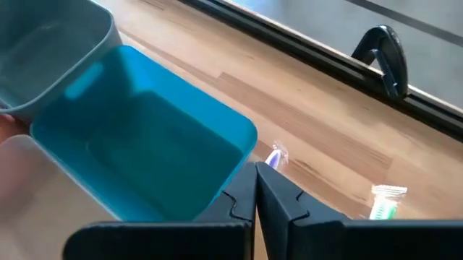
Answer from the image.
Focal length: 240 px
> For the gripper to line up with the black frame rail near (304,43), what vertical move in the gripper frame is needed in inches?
2.1 in up
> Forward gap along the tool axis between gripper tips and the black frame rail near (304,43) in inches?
9.2 in
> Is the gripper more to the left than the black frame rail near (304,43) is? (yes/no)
Yes
